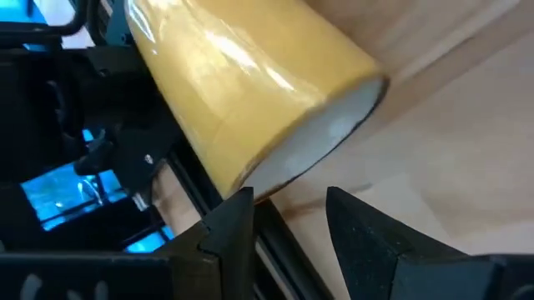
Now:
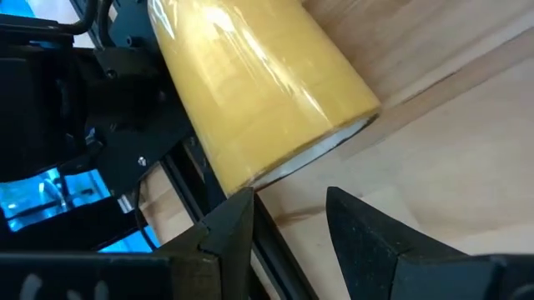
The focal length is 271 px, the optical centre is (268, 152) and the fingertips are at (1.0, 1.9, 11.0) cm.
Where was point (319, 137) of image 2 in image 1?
[303, 118]
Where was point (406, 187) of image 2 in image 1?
[419, 173]
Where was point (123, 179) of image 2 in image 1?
[135, 177]
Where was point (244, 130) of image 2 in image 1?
[224, 121]
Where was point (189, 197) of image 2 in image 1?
[196, 193]
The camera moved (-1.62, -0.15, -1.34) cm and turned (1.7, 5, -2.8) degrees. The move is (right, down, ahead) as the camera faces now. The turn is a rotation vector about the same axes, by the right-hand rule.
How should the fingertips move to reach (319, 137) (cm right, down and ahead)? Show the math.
Same point in image 1: (303, 118)
Lens distortion: small
With the camera's turn undone = (303, 118) rotated by (-1.7, -5, 2.8) degrees = (281, 128)
Shift in x = 281 - 319 = -38 px
Pixels from centre = 281 - 268 = 13 px
Depth = (focal length × move right - pixels from centre × move ahead) / shift = (271 × (-1.62) - 13 × (-1.34)) / (-38) = (-439.02 - (-17.42)) / (-38) = -421.6 / (-38) = 11.1 cm
Right of the camera = (x - centre x) × depth / focal length = (319 - 268) × 11.1 / 271 = 2.1 cm
Down from the camera = (y - centre y) × depth / focal length = (137 - 152) × 11.1 / 271 = -0.6 cm
Offset = (right, down, depth) - fingertips = (2.1, -0.6, 11.1) - (1.0, 1.9, 11.0) = (1.1, -2.5, 0.1) cm
Would the fingertips close on that exact spot? no
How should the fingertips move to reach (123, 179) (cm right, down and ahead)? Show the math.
Same point in image 1: (135, 177)
Lens distortion: small
With the camera's turn undone = (135, 177) rotated by (-1.7, -5, 2.8) degrees = (102, 179)
Shift in x = 102 - 123 = -21 px
Pixels from centre = 102 - 268 = -166 px
Depth = (focal length × move right - pixels from centre × move ahead) / shift = (271 × (-1.62) - (-166) × (-1.34)) / (-21) = (-439.02 - 222.44) / (-21) = -661.46 / (-21) = 31.5 cm
Right of the camera ≈ -17.0 cm
Down from the camera ≈ 3.2 cm
Offset = (right, down, depth) - fingertips = (-17.0, 3.2, 31.5) - (1.0, 1.9, 11.0) = (-18.0, 1.3, 20.5) cm
Would the fingertips close on that exact spot? no
